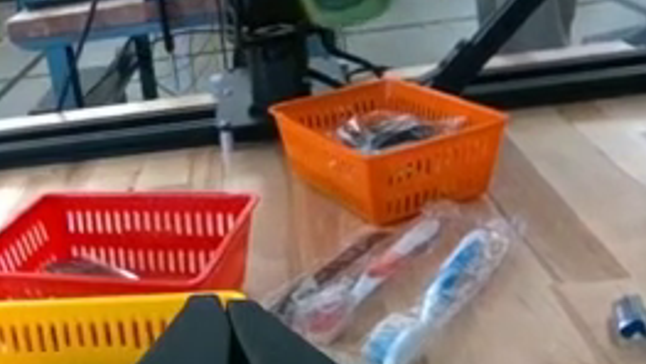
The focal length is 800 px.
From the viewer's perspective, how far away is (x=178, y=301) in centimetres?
38.4

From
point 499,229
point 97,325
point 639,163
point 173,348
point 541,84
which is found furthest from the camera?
point 541,84

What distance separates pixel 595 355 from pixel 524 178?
0.749 ft

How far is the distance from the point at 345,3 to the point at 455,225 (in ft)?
0.81

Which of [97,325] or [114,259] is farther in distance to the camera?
[114,259]

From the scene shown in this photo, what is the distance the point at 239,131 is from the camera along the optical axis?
0.78 meters

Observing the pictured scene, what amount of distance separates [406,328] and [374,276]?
0.06 metres

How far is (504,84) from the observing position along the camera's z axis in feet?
2.61

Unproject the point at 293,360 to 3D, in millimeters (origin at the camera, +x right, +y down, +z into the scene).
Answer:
(-3, 19, 84)

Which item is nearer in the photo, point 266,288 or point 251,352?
point 251,352

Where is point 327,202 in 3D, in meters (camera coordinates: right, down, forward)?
(0.002, 0.016, 0.631)

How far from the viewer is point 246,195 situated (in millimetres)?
505

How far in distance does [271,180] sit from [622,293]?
0.29m

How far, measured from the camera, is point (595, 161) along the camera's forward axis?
654 millimetres

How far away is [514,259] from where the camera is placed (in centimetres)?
52.4

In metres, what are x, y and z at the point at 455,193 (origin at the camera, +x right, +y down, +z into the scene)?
(0.091, 0.008, 0.600)

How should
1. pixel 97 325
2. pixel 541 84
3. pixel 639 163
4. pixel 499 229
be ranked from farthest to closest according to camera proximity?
pixel 541 84 > pixel 639 163 > pixel 499 229 > pixel 97 325

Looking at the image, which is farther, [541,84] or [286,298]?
[541,84]

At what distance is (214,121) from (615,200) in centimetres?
38.0

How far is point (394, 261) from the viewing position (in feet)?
1.71

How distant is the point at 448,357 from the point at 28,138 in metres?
0.57

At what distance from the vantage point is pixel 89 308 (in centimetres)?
38.6

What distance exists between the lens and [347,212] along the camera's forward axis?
1.996 ft
